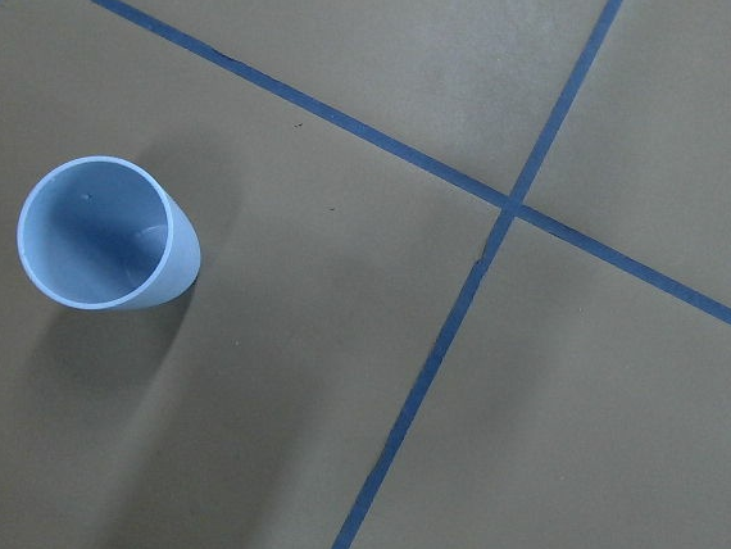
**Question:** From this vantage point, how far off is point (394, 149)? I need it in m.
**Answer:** 0.415 metres.

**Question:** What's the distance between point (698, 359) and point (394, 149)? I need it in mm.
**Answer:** 252 millimetres.

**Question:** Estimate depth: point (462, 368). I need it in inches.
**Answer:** 15.7 inches.

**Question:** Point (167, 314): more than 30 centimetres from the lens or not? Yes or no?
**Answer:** Yes.

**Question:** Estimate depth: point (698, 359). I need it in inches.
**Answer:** 15.9 inches.

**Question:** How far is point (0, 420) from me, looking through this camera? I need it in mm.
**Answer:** 389 millimetres.

